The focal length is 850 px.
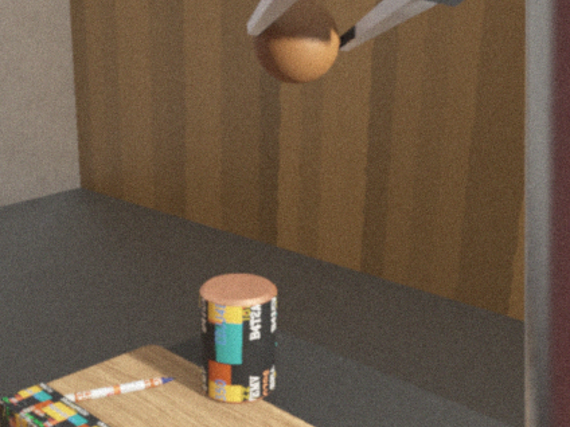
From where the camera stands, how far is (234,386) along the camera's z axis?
0.82 meters

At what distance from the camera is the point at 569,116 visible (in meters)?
0.24

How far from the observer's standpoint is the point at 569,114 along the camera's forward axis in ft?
0.79

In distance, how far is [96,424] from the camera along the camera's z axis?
72.1cm

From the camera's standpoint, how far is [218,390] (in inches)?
32.37

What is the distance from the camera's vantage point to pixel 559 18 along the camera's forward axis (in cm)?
24.1

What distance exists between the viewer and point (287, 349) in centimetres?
94.3

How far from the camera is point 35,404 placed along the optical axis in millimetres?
751

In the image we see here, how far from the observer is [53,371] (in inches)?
109.81
